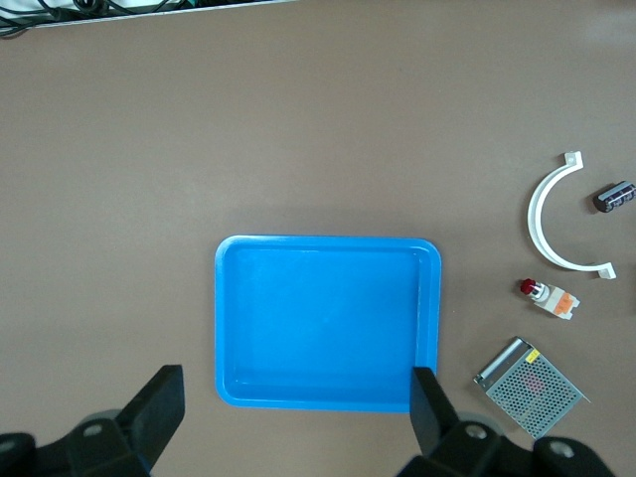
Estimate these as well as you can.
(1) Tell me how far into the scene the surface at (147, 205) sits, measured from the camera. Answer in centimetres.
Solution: 60.2 cm
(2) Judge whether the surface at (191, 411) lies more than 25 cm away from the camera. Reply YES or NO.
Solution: YES
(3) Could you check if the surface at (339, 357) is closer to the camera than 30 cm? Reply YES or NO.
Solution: NO
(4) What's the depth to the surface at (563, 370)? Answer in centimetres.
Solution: 60.3 cm
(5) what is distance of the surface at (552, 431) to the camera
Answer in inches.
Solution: 24.0 in
